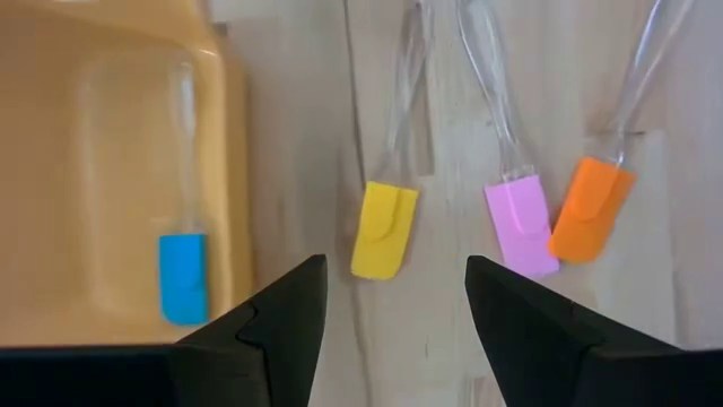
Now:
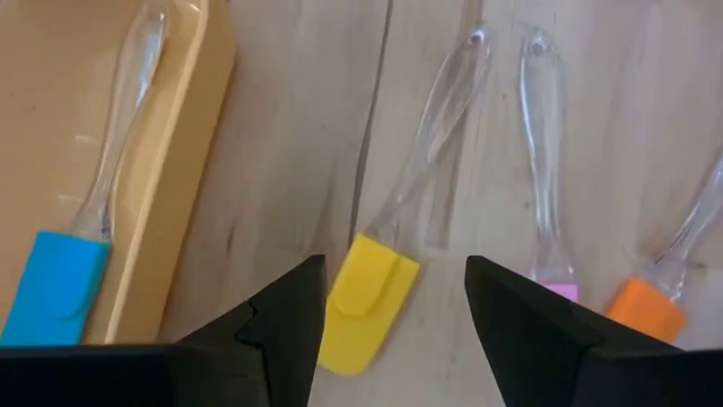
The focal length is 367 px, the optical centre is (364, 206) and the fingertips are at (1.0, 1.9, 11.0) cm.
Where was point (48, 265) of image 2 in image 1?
[173, 256]
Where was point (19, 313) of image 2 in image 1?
[165, 291]
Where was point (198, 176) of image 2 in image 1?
[247, 172]
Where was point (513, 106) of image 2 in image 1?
[459, 50]
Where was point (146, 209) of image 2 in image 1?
[223, 206]
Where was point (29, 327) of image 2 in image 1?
[174, 298]
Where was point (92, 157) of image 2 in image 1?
[173, 178]
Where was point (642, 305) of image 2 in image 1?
[593, 177]
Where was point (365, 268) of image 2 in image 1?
[378, 204]
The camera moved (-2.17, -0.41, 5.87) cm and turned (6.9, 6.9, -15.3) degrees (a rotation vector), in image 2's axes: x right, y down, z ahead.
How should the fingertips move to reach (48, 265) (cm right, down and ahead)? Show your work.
Same point in image 1: (173, 256)
Lens distortion: small
Corrected for the turn = (173, 256) rotated by (-6.9, -6.9, 15.3) degrees = (96, 243)
Parallax in x = 96 − 48 = 48 px
Pixels from centre = 96 − 364 = -268 px
Depth = (focal length × move right − pixels from centre × move ahead) / parallax = (367 × (-2.17) − (-268) × 5.87) / 48 = (-796.39 − (-1573.16)) / 48 = 776.77 / 48 = 16.2 cm
Right of the camera ≈ -14.2 cm
Down from the camera ≈ 2.6 cm
From the fingertips = (right, down, depth) − fingertips = (-14.2, 2.6, 16.2) − (1.0, 1.9, 11.0) = (-15.2, 0.7, 5.2) cm
Between the fingers? no
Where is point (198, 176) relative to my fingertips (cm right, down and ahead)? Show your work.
Same point in image 1: (247, 172)
Lens distortion: small
Corrected for the turn = (247, 172) rotated by (-6.9, -6.9, 15.3) degrees = (206, 179)
Parallax in x = 206 − 198 = 8 px, too small to triangulate
Depth by eye ≈ 16.6 cm
Right of the camera = (x − centre x) × depth / focal length = (198 − 364) × 16.6 / 367 = -7.5 cm
Down from the camera = (y − centre y) × depth / focal length = (176 − 206) × 16.6 / 367 = -1.4 cm
From the fingertips = (right, down, depth) − fingertips = (-7.5, -1.4, 16.6) − (1.0, 1.9, 11.0) = (-8.5, -3.3, 5.6) cm
Between the fingers? no
